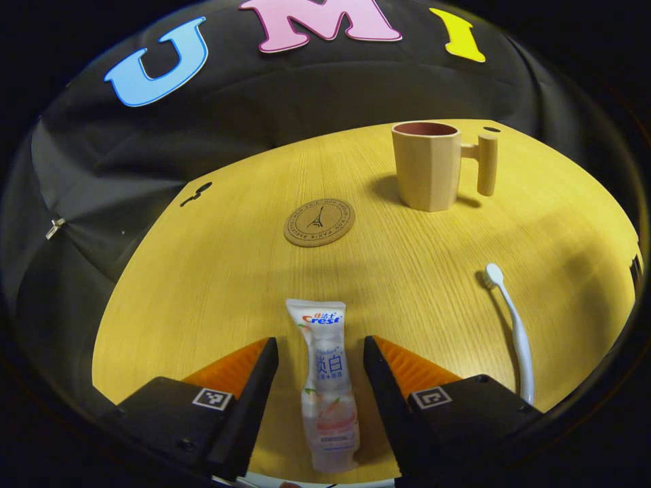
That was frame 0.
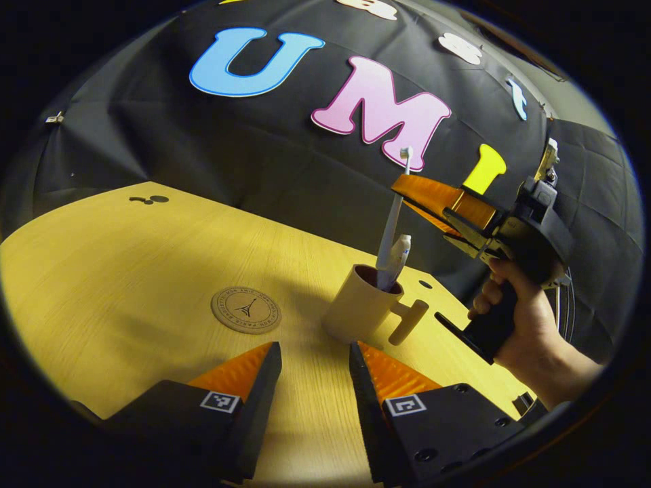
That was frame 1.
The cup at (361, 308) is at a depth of 250 millimetres.
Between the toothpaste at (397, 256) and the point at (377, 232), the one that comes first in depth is the toothpaste at (397, 256).
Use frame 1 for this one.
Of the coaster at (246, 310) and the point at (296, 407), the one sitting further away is the coaster at (246, 310).
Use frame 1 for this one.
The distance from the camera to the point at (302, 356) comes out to 217 millimetres.
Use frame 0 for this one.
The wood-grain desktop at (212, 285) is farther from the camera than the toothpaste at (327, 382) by 111 millimetres.
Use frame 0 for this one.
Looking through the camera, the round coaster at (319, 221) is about 271 millimetres away.
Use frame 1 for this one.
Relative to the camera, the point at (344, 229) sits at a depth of 655 millimetres.
